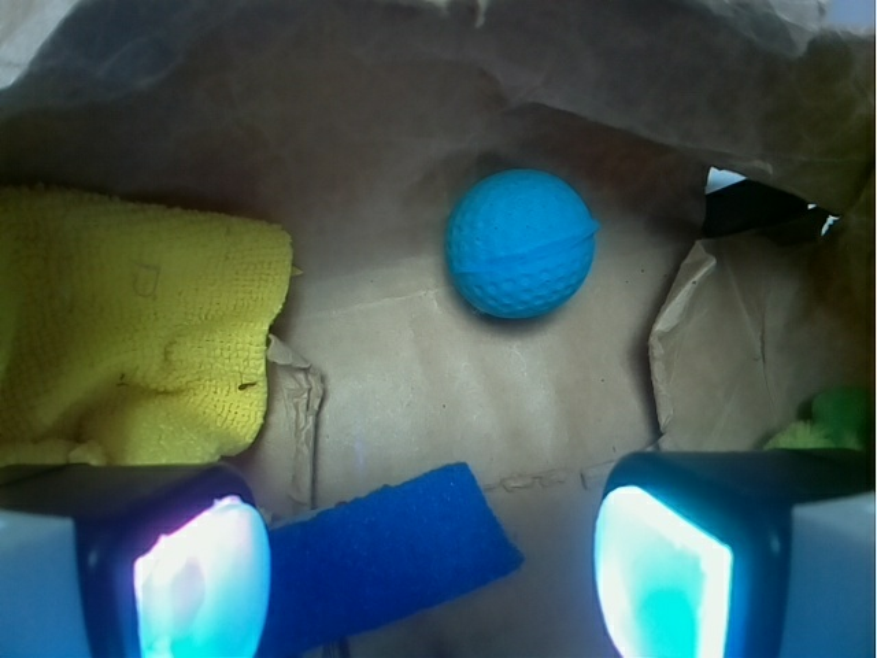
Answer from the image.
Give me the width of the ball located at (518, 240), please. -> ~3.8cm
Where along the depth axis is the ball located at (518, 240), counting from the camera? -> ~10.8cm
